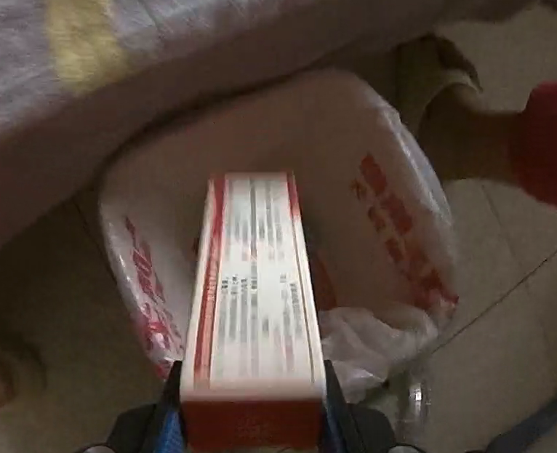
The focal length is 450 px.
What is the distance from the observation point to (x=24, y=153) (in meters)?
0.124

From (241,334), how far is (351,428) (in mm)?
35

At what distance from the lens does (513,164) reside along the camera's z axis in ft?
1.384

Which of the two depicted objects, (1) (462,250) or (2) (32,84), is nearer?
(2) (32,84)

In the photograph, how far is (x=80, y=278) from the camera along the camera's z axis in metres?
0.487

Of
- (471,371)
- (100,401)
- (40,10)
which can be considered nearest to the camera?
(40,10)

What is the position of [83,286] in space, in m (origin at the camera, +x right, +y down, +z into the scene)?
(-0.228, 0.068, 0.487)

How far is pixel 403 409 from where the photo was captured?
1.425ft

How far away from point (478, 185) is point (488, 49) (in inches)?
8.92

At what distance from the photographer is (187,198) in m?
0.434

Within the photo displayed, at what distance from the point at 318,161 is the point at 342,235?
83 mm

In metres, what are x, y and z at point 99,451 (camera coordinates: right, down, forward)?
(-0.033, 0.042, 0.071)

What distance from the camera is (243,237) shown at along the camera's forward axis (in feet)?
0.436

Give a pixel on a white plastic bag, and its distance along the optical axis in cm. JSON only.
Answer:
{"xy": [395, 217], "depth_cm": 36.8}

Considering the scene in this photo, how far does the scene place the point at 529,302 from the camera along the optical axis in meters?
0.601

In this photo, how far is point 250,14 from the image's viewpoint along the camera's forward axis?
12.1 centimetres

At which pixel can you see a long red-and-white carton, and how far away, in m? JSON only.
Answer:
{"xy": [255, 297], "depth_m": 0.114}

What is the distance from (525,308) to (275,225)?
0.607 metres

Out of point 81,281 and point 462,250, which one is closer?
point 81,281
